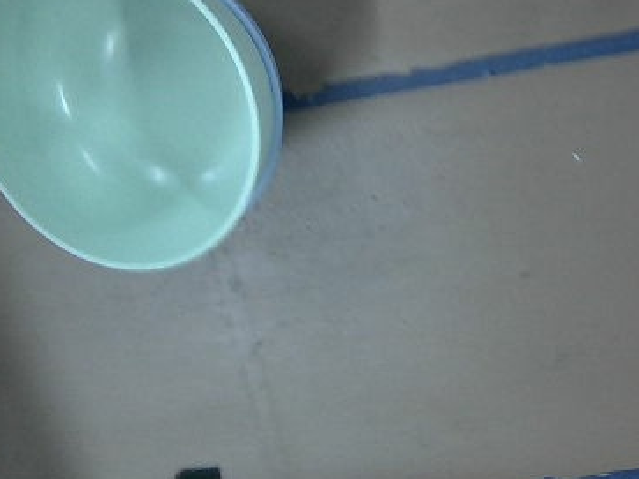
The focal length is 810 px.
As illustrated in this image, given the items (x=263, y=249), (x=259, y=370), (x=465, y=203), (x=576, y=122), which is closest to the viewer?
(x=576, y=122)

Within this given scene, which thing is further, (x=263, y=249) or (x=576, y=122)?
(x=263, y=249)

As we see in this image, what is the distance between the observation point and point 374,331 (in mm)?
432

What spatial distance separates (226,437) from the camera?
477mm

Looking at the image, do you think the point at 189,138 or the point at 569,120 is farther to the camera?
the point at 189,138

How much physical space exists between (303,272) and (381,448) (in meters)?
0.113

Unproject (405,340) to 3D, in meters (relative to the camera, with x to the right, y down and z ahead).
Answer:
(0.045, 0.053, 0.430)

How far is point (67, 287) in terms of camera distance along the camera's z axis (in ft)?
1.503

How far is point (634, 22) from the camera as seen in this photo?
34.5 centimetres

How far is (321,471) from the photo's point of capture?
1.555 ft

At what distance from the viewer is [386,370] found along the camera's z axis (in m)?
0.440

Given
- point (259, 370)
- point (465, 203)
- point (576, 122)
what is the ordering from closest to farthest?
point (576, 122), point (465, 203), point (259, 370)

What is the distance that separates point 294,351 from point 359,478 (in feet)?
0.285

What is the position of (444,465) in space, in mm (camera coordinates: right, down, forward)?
(70, 126, 457)

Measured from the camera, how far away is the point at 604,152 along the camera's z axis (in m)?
0.370

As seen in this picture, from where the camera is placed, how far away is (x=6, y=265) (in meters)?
0.460

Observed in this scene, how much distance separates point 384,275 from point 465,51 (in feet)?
0.400

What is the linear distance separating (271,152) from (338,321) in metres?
0.119

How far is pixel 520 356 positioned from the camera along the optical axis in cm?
42.1

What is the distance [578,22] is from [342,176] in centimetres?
13.4

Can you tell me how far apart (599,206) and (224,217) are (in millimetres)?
177

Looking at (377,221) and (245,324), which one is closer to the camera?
(377,221)

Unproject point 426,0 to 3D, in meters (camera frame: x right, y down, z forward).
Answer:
(0.048, -0.108, 0.359)
